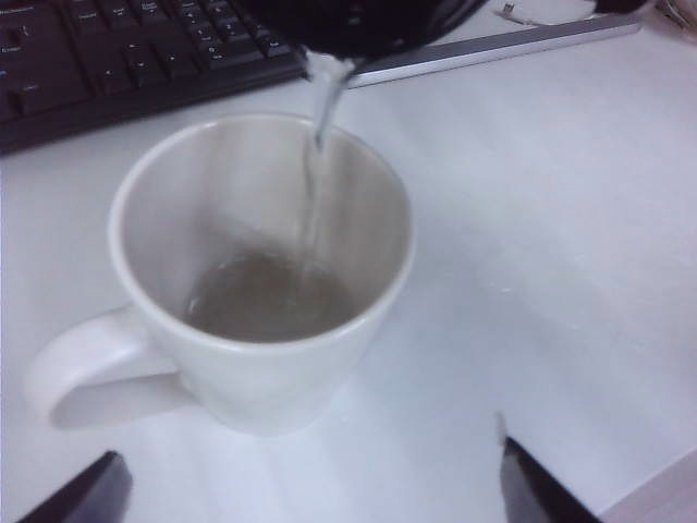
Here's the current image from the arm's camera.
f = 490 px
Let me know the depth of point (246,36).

12.8 inches

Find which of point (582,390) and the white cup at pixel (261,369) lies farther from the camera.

Point (582,390)

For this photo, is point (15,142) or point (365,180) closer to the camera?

Point (365,180)

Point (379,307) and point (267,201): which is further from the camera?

Point (267,201)

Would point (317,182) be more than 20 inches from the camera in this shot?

No

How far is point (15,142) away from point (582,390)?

13.0 inches

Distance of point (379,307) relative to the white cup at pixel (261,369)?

1.4 inches

